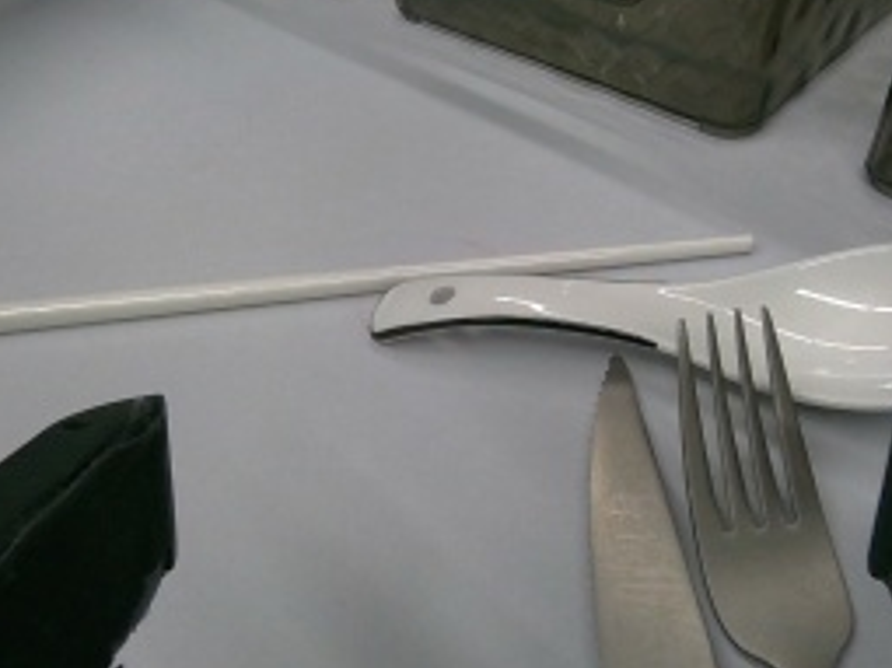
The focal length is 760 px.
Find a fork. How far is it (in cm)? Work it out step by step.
Pixel: (771, 568)
Edge pixels: (706, 572), (827, 538)
Size in the image = sqrt((827 - 706)^2 + (572 - 538)^2) = 126 px
True size ≈ 2.2 cm
Distance from the camera = focal length * true size / size in the image = 760 * 2.2 / 126 = 13.3 cm
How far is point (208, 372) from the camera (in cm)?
18.8
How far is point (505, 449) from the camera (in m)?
0.160
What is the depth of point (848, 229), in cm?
18.2
